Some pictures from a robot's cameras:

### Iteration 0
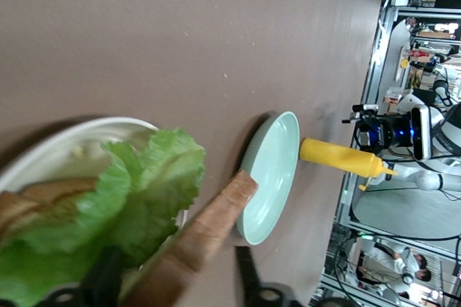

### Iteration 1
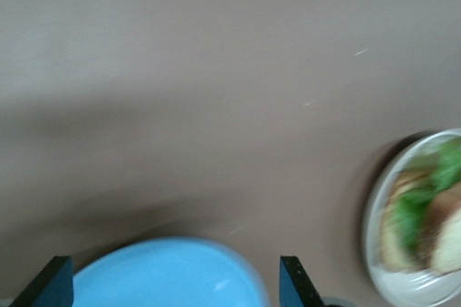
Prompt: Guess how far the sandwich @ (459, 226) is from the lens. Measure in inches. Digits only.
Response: 12.9

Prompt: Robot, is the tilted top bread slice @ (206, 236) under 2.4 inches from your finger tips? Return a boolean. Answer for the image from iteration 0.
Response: True

